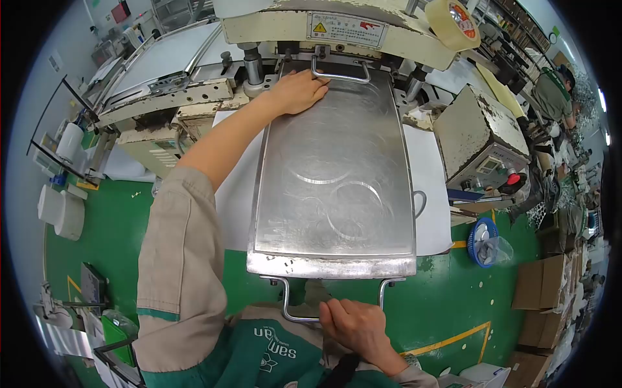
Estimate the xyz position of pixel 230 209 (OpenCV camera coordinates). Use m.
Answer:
(-0.143, 0.024, 0.332)

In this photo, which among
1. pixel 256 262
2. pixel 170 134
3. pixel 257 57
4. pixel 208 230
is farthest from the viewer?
pixel 170 134

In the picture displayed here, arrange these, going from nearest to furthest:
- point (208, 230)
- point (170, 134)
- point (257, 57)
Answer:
point (208, 230) → point (257, 57) → point (170, 134)

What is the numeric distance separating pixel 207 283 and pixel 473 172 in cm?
49.2

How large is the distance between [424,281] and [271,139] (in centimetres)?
147.3

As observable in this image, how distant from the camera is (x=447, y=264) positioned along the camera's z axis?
4.067 feet

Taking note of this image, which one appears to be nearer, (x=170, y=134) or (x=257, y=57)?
(x=257, y=57)

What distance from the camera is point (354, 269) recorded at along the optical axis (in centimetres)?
26.8

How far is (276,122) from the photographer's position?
0.326m

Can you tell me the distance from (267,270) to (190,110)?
1.417ft

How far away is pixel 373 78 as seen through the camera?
0.392 metres

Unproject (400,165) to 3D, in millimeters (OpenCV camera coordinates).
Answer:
(152, -51, 317)

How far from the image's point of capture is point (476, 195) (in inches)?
16.59

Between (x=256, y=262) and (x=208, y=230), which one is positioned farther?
(x=256, y=262)

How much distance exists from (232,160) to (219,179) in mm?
29

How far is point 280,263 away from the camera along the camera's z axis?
26.5 centimetres

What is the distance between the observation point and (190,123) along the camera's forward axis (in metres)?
0.435

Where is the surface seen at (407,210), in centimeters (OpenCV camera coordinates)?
(15.3, 2.4, 29.5)

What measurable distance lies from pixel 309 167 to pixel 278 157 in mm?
51

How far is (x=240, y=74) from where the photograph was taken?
42.1 cm

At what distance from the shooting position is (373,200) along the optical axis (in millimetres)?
295

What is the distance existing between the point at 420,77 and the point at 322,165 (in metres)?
0.314
